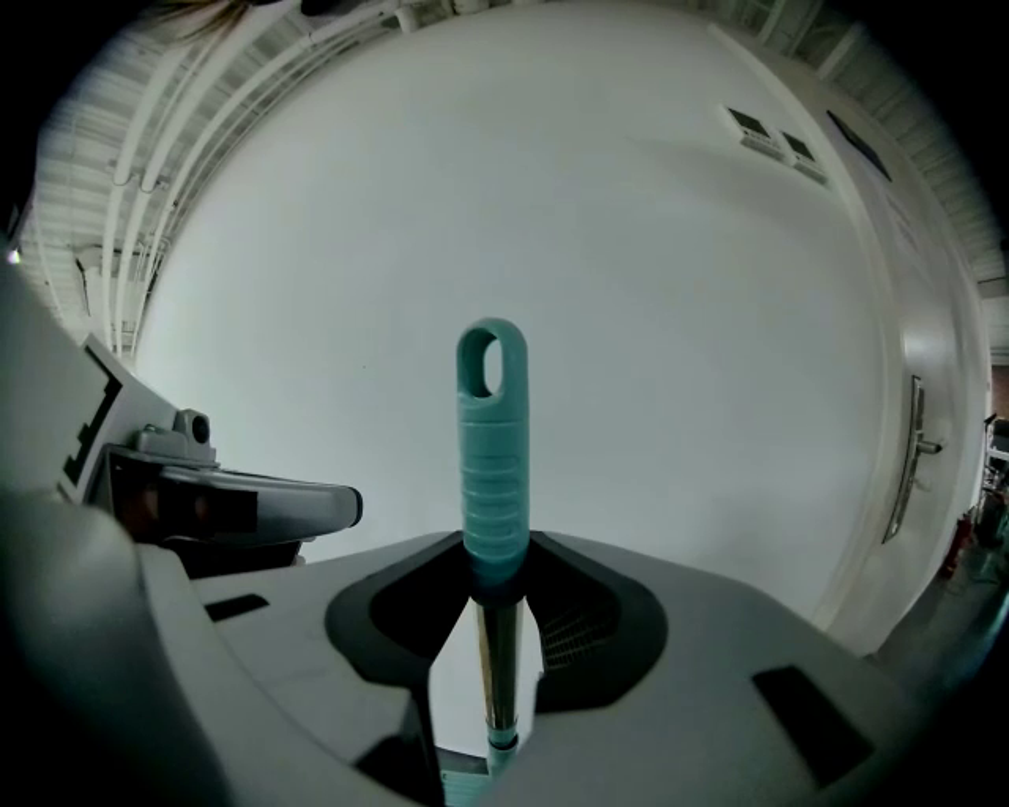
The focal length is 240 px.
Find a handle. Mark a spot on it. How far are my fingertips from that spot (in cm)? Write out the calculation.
Where the fingertips would meet: at (490, 517), depth ≈ 10.7 cm
Handle: at (492, 418), depth ≈ 7.3 cm
Ahead = object depth − fingertip depth = 7.3 − 10.7 = -3.4 cm
Right of the fingertips ≈ 0.3 cm
Down from the fingertips ≈ -4.9 cm
Distance = √(ahead² + right² + down²) = √((-3.4)² + 0.3² + (-4.9)²) = 6.0 cm
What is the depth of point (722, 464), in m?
0.179
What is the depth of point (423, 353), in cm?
22.2
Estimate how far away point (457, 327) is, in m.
0.215
